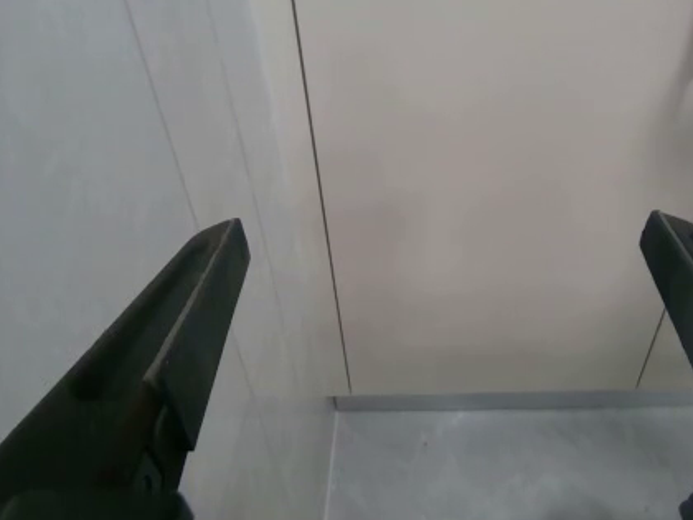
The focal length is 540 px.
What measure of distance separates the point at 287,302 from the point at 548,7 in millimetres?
416

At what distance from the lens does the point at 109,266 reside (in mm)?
307

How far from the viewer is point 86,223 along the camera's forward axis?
291mm

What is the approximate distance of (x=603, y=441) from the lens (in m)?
0.811

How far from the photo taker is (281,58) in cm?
55.4

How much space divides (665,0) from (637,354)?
1.773ft

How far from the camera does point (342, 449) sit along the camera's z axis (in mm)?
836

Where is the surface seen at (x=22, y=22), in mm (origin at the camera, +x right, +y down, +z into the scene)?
(-142, -105, 253)

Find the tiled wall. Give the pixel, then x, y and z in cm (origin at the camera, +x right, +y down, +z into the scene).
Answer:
[28, 200], at (-13.9, -2.6, 25.4)

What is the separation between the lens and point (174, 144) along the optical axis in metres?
0.379

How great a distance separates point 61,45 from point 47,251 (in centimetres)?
10.2

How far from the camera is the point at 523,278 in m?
0.729

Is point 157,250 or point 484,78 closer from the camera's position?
point 157,250

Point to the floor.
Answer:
(507, 449)

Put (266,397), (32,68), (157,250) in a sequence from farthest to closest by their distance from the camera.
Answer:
(266,397) > (157,250) > (32,68)

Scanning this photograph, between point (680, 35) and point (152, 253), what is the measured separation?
533mm

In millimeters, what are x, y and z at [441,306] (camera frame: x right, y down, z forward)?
(138, 66, 767)

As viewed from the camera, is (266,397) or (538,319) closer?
(266,397)

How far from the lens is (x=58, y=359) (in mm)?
270
